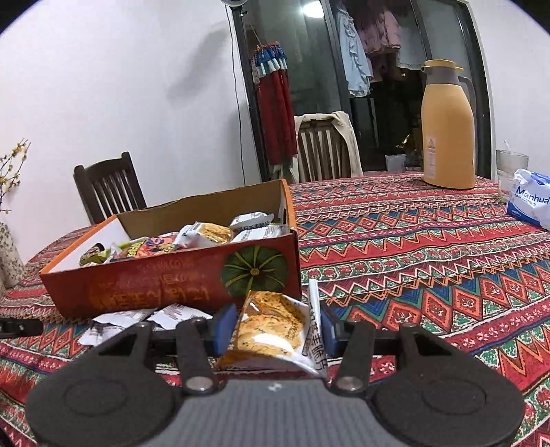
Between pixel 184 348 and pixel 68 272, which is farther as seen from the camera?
pixel 68 272

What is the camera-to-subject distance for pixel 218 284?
0.220m

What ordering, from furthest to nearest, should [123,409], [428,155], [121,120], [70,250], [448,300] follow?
1. [121,120]
2. [428,155]
3. [70,250]
4. [448,300]
5. [123,409]

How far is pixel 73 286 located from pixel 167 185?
152.0 cm

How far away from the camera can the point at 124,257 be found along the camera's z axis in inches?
9.84

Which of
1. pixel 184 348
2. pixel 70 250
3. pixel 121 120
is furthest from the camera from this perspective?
pixel 121 120

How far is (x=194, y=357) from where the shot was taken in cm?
6.7

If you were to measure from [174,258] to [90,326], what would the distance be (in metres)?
0.121

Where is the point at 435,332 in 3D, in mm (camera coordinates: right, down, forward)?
(124, 65, 164)

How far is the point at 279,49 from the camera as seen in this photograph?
1186 mm

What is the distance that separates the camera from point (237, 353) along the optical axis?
0.110 m

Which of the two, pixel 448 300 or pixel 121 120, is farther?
pixel 121 120

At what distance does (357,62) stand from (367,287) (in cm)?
257.6

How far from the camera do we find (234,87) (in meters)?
1.619

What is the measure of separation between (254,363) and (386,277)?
7.15 inches

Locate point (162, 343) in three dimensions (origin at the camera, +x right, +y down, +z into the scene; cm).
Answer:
(-4.2, 3.5, 8.4)

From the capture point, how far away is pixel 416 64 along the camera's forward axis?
1977 mm

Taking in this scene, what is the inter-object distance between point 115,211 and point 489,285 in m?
1.238

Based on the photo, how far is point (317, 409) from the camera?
0.155ft

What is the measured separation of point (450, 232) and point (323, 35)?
209.2cm

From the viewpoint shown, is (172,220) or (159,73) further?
(159,73)

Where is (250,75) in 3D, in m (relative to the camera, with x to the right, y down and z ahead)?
(-0.171, -1.153, 1.419)

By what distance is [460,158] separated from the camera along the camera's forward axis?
43.3 cm
